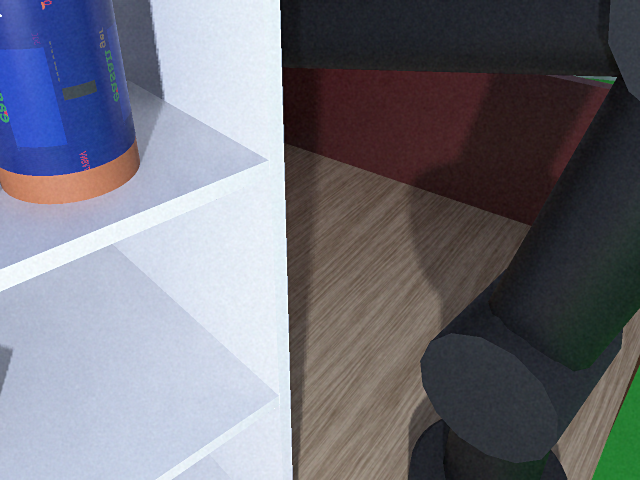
From this vantage point, how far off is the point at (384, 331)?
A. 0.764 m
B. 1.584 m
C. 3.285 m
D. 6.813 m
A. 0.764 m
From this vantage point, how far off is the point at (120, 1)?
A. 0.969 m
B. 0.239 m
C. 0.381 m
D. 0.608 m
C. 0.381 m
From this vantage point, how far off is the point at (225, 422)?
A. 0.218 m
B. 0.416 m
C. 0.114 m
B. 0.416 m
From this vantage point, how far off is the point at (292, 414)?
A. 1.340 m
B. 0.661 m
B. 0.661 m
From this vantage point, how far off is the point at (587, 273)?
A. 0.365 m
B. 0.213 m
C. 0.124 m
A. 0.365 m
From this vantage point, how far off is the point at (192, 468)?
A. 0.202 m
B. 1.024 m
C. 0.596 m
D. 0.347 m
C. 0.596 m
If you measured straight from the point at (258, 455) to the point at (384, 331) with a ruler, what would you get?
A. 0.291 m
B. 0.032 m
C. 0.140 m
D. 0.067 m
A. 0.291 m
